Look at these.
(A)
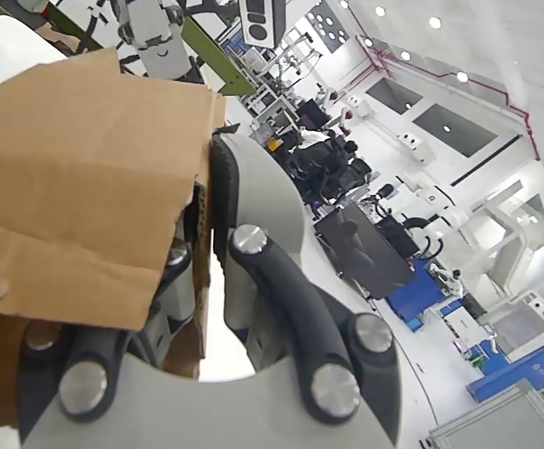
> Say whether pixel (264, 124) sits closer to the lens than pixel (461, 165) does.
yes
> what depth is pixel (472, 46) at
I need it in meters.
About 5.28 meters.
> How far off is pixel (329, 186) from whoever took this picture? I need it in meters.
I'd say 3.72 meters.
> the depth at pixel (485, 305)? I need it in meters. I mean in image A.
Roughly 6.56 meters.
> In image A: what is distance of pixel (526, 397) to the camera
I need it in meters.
Depth: 2.64 meters.
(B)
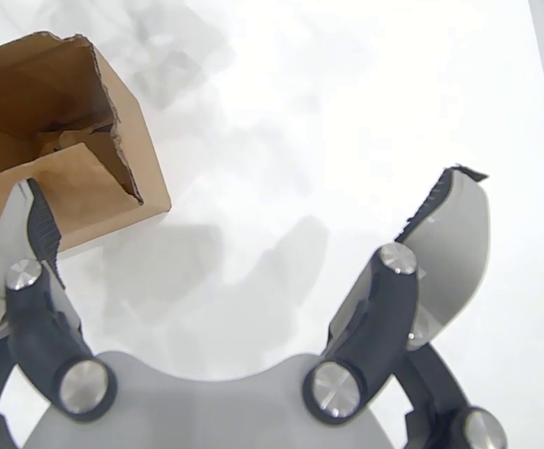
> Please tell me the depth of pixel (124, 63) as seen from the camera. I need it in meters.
Looks like 0.21 meters.
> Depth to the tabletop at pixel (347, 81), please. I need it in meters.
0.23 meters.
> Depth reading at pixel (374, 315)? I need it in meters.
It's about 0.07 meters away.
